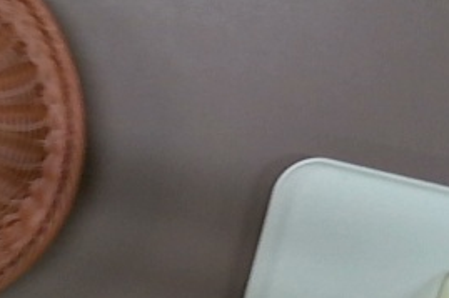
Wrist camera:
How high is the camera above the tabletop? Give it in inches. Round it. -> 20 inches
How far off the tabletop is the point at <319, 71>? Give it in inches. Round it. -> 0 inches
